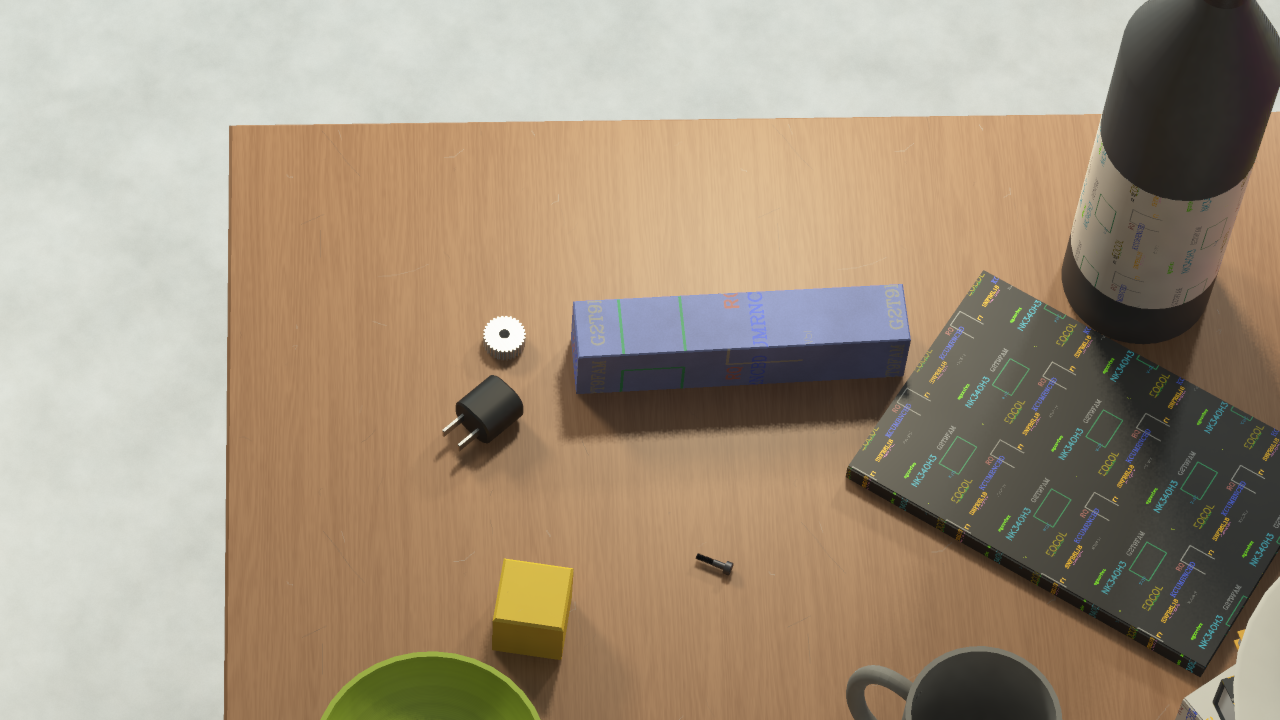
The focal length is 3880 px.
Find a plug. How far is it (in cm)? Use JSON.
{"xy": [486, 411], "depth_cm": 218.7}
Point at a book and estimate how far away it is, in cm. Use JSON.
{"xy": [1083, 471], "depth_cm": 219.8}
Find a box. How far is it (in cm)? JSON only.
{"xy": [739, 338], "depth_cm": 219.7}
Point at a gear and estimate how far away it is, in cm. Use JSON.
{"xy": [501, 332], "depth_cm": 223.3}
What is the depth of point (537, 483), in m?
2.193
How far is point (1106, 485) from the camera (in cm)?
219.4
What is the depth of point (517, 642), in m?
2.125
